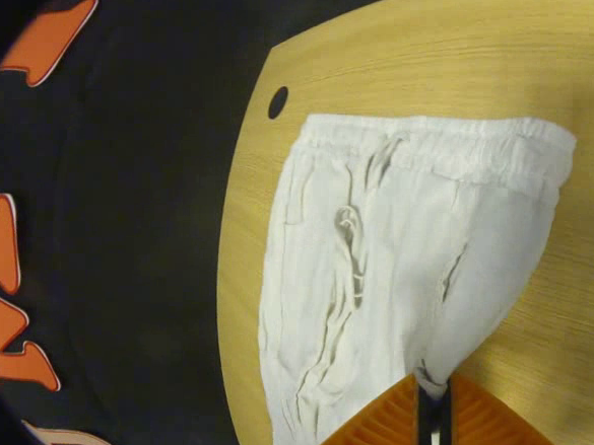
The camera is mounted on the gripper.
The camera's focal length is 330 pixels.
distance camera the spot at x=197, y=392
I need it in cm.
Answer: 60.2 cm.
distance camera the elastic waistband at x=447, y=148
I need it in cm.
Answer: 18.3 cm.
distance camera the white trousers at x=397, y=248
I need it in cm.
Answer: 20.4 cm.
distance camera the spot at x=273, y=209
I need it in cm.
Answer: 36.9 cm.
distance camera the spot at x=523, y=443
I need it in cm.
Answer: 5.6 cm.
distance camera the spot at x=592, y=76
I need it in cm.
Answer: 10.7 cm.
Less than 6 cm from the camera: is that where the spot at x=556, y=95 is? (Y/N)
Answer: N.
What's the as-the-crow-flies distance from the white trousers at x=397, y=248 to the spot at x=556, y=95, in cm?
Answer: 15.1 cm.
